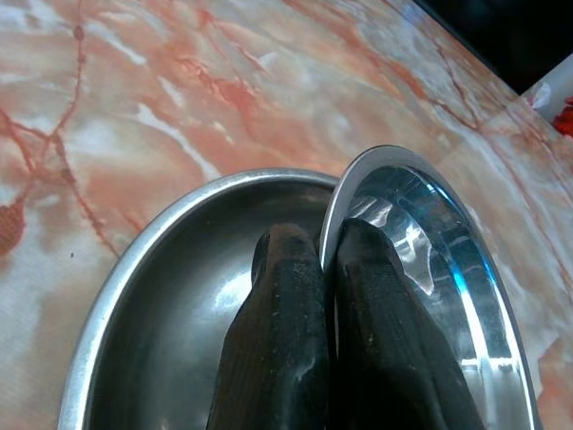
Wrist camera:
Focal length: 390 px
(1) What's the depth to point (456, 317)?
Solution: About 0.184 meters from the camera.
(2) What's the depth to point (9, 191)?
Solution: About 0.145 meters from the camera.
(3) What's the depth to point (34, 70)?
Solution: About 0.181 meters from the camera.
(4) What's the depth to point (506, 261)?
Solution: About 0.317 meters from the camera.
